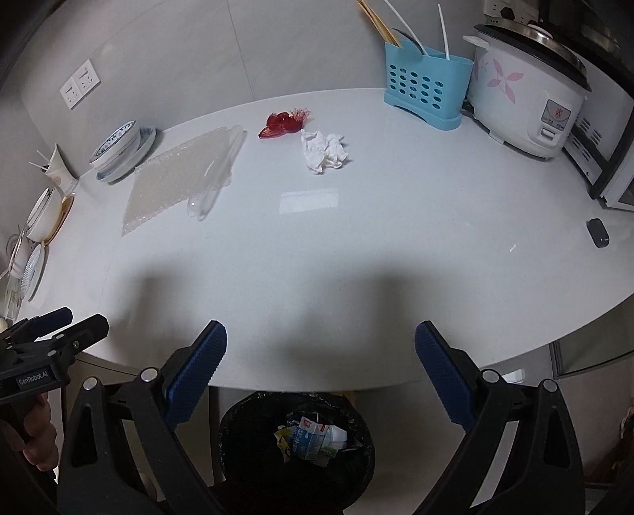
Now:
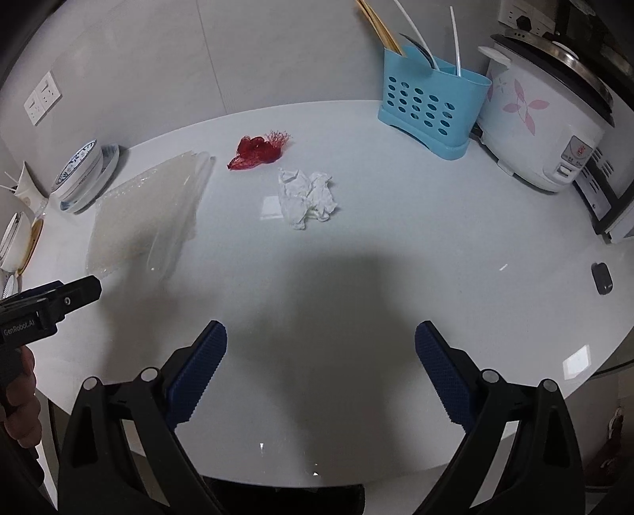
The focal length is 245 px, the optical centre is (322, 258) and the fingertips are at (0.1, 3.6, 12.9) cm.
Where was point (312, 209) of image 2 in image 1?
[328, 159]
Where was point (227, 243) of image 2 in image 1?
[257, 186]
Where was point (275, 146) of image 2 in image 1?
[298, 120]
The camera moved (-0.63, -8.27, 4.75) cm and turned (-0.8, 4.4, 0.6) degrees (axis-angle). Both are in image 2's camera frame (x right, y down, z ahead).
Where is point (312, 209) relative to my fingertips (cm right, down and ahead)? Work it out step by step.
Match in image 1: (328, 159)
Lens distortion: too large to triangulate
Depth by eye ≈ 24.8 cm
Right of the camera = (x − centre x) × depth ÷ focal length = (312 − 322) × 24.8 ÷ 245 = -1.0 cm
Down from the camera = (y − centre y) × depth ÷ focal length = (209 − 258) × 24.8 ÷ 245 = -5.0 cm
From the fingertips = (right, down, depth) − fingertips = (-1.0, -5.0, 24.8) − (0.1, 3.6, 12.9) = (-1.1, -8.6, 11.9) cm
Is that point where the fingertips would close? no
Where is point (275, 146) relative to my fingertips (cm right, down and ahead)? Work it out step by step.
Match in image 1: (298, 120)
Lens distortion: too large to triangulate
Depth by eye ≈ 30.4 cm
Right of the camera ≈ -6.5 cm
Down from the camera ≈ -15.3 cm
From the fingertips = (right, down, depth) − fingertips = (-6.5, -15.3, 30.4) − (0.1, 3.6, 12.9) = (-6.6, -18.9, 17.5) cm
Is that point where the fingertips would close? no
